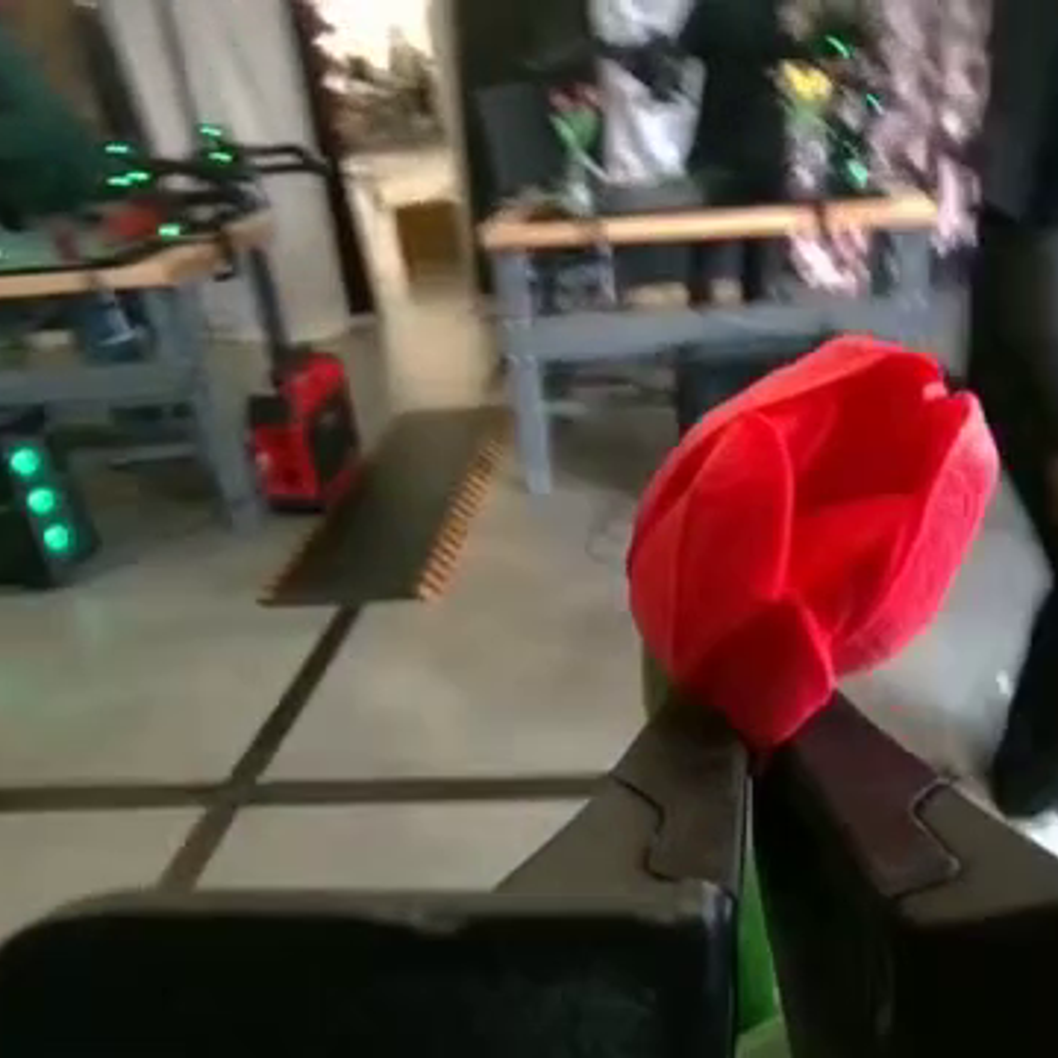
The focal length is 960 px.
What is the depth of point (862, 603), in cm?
8.8
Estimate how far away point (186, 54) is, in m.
4.237
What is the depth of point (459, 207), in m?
4.930
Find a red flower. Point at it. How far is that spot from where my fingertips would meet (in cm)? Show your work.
Where the fingertips would meet: at (752, 704), depth ~ 11.0 cm
Red flower: at (815, 501), depth ~ 9.2 cm
Ahead = object depth - fingertip depth = 9.2 - 11.0 = -1.8 cm
Right of the fingertips ~ 0.4 cm
Down from the fingertips ~ -2.3 cm
Distance = sqrt(ahead**2 + right**2 + down**2) = sqrt((-1.8)**2 + 0.4**2 + (-2.3)**2) = 2.9 cm
